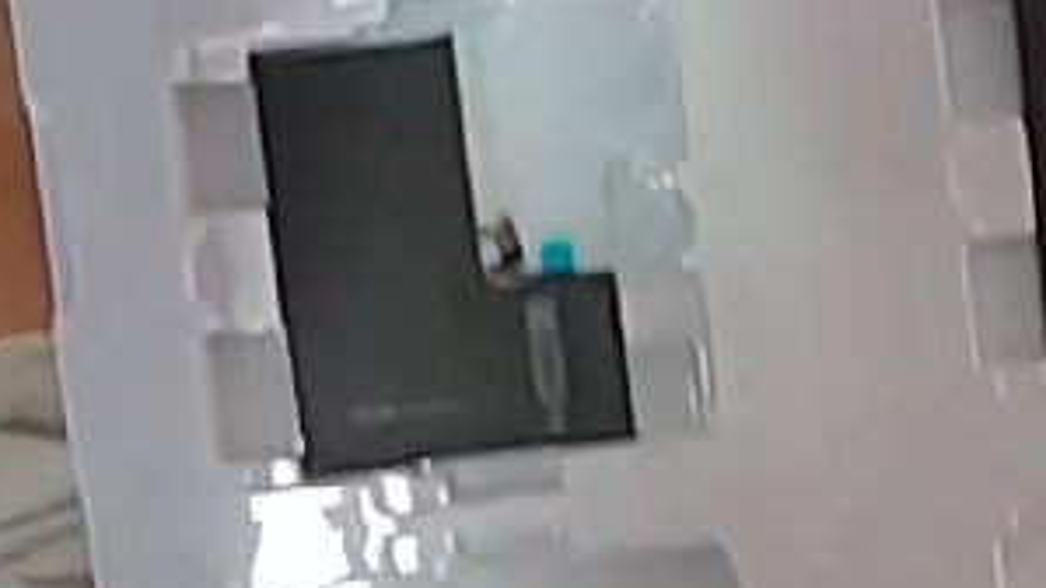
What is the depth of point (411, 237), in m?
0.368
